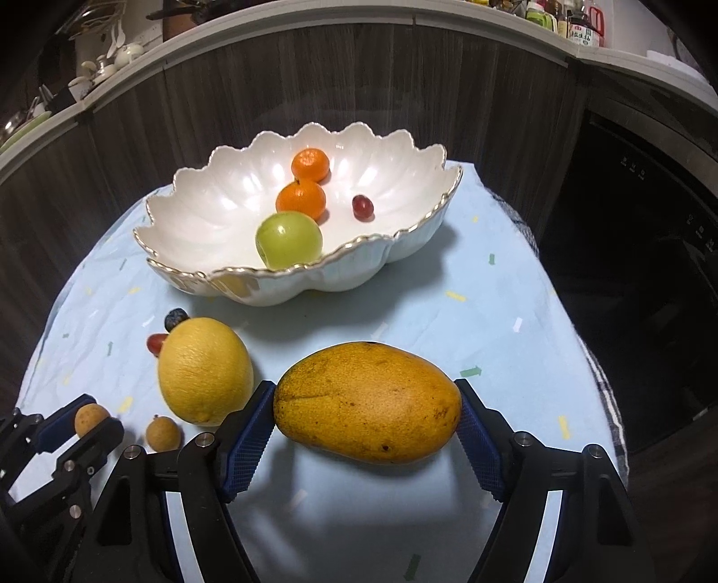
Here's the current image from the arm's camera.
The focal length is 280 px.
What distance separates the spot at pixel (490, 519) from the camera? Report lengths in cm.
Approximately 9.7 centimetres.
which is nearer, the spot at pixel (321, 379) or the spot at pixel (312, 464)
The spot at pixel (321, 379).
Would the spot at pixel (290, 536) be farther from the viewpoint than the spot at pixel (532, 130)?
Nope.
